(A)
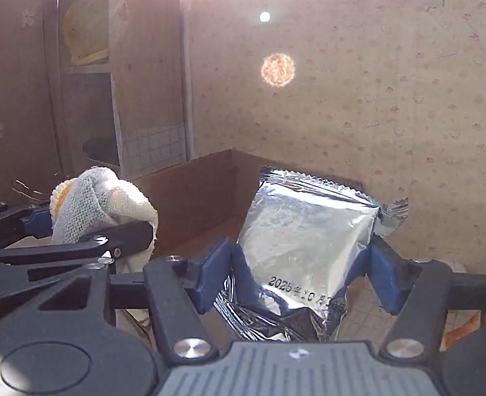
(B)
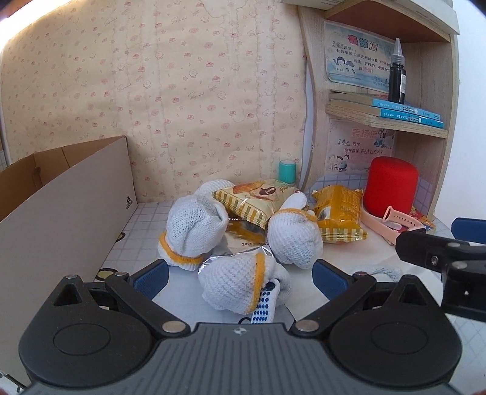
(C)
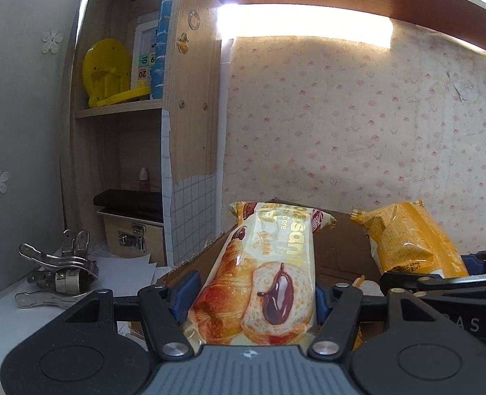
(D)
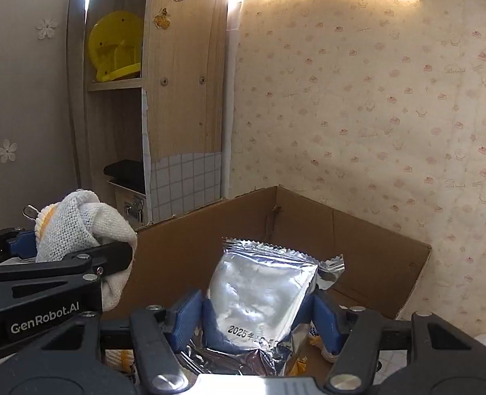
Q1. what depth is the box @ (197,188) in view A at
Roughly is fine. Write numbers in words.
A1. Fifty-three centimetres.

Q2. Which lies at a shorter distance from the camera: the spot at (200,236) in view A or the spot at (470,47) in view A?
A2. The spot at (470,47) in view A.

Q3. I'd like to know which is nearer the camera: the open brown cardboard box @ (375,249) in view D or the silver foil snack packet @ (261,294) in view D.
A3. The silver foil snack packet.

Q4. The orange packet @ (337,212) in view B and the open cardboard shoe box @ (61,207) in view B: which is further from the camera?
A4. The orange packet.

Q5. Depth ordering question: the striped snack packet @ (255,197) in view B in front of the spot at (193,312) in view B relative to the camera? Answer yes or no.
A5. No.

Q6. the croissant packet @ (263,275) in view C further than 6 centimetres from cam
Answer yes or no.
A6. Yes.

